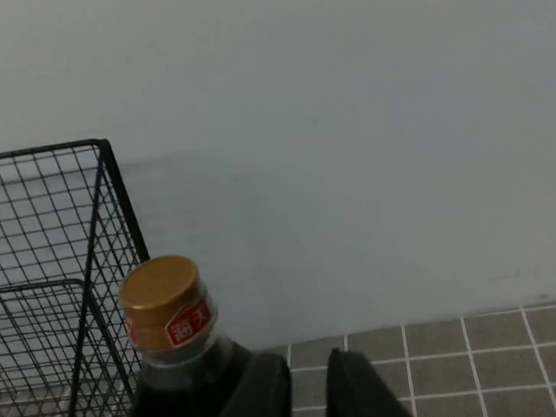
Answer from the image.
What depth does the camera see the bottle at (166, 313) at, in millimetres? 258 millimetres
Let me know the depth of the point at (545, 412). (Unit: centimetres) 47.8 centimetres
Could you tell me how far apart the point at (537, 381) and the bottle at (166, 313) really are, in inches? 13.7 inches
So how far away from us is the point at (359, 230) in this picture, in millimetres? 534 millimetres
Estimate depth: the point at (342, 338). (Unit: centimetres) 58.4 centimetres
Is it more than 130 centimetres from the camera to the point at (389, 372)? No
